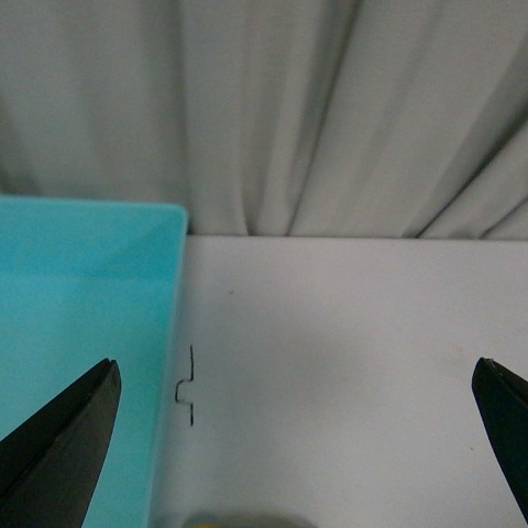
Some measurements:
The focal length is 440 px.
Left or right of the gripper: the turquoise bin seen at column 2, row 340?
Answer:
Left for the turquoise bin seen at column 2, row 340.
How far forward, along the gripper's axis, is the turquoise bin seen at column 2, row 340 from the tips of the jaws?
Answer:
Around 231mm forward.
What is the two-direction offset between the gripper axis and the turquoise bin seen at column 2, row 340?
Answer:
Move the gripper 231mm left and 181mm down.
